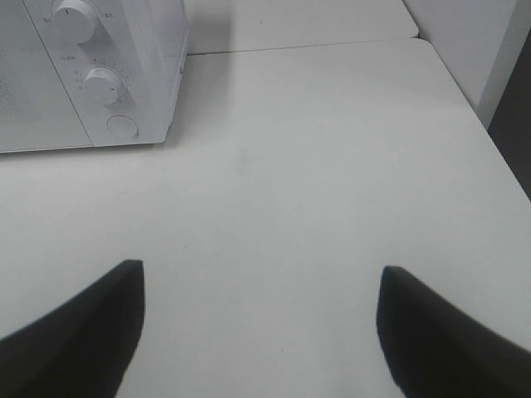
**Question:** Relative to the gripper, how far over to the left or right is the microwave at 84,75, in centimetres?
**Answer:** Left by 19.1 centimetres

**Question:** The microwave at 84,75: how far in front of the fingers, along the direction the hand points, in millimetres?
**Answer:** 373 millimetres

